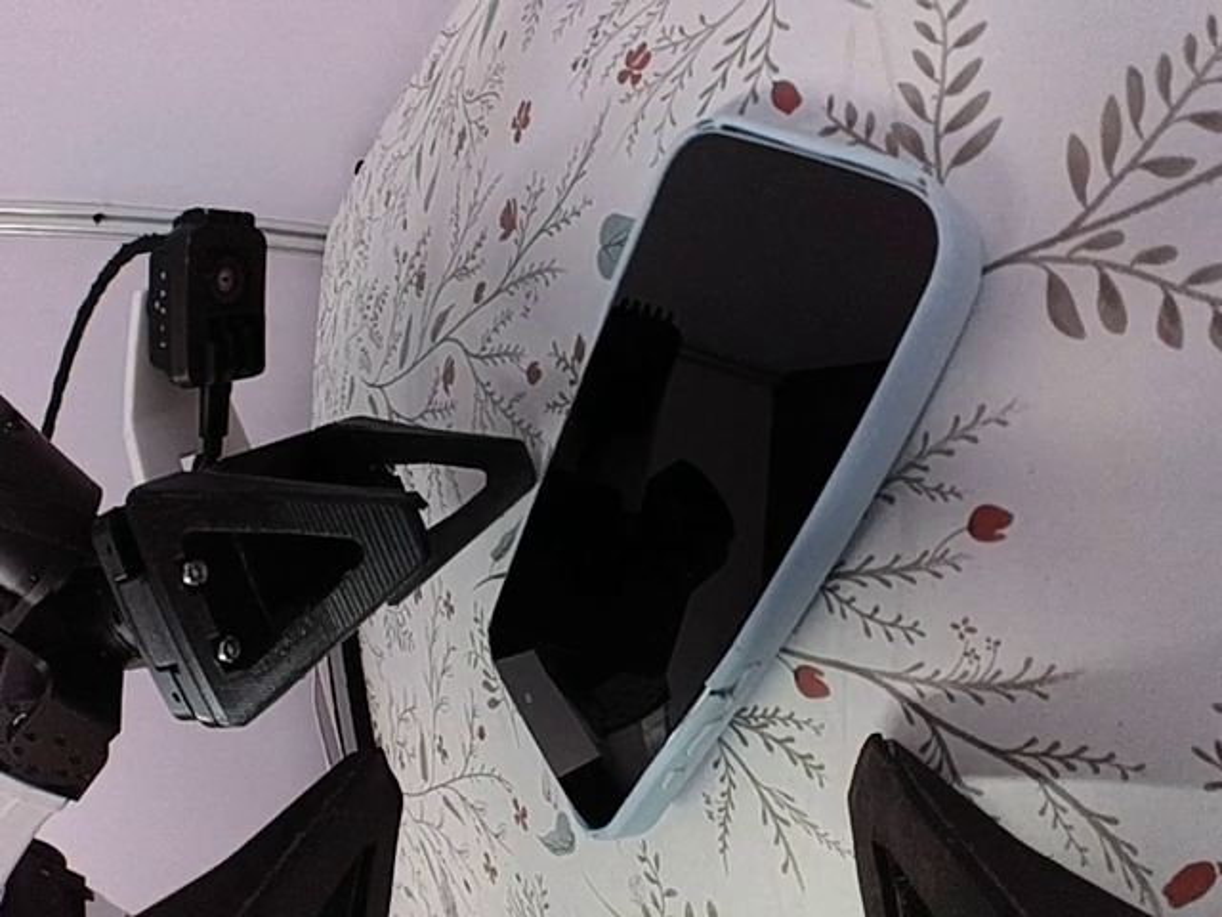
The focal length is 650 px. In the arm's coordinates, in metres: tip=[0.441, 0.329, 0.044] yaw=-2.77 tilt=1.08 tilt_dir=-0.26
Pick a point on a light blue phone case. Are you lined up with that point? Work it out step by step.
Light blue phone case: at (940, 316)
Where the gripper would land if lowered straight down: (780, 739)
Gap right in the image: about 0.042 m
Gap up in the image: about 0.069 m
Image right, in the arm's axes = (cos(yaw), sin(yaw)) = (cos(-2.77), sin(-2.77)) = (-0.932, -0.363)
Image up, in the arm's axes = (-sin(yaw), cos(yaw)) = (0.363, -0.932)
Move = gap right * image right + gap up * image up = 0.042 * (-0.932, -0.363) + 0.069 * (0.363, -0.932) = (-0.014, -0.080) m
New position = tip + move = (0.441, 0.329) + (-0.014, -0.080) = (0.427, 0.249) m
Distance to move = sqrt((-0.014)^2 + (-0.080)^2) = 0.081 m
Lined up (within 0.02 m)? 0.081 >= 0.02, so no
